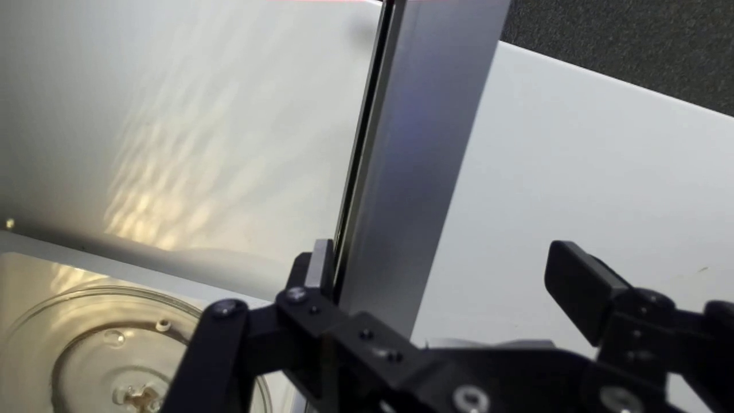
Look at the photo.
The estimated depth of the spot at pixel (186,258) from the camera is 40 centimeters.
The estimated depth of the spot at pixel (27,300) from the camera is 36 centimeters.
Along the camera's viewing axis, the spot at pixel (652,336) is 9 centimeters out.
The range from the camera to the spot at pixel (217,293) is 39 centimeters.
